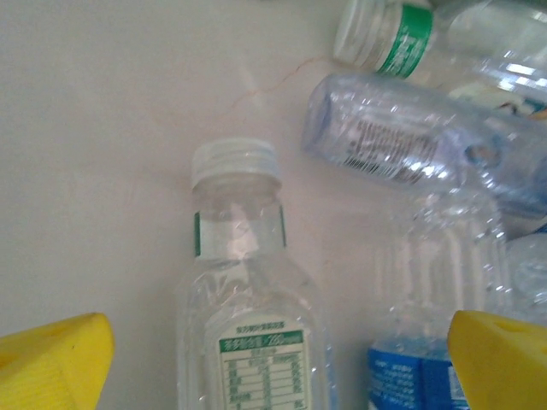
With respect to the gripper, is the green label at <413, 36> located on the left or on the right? right
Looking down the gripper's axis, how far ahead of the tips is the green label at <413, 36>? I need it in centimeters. 14.1
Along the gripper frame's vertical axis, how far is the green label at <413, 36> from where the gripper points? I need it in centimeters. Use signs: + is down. -7.6
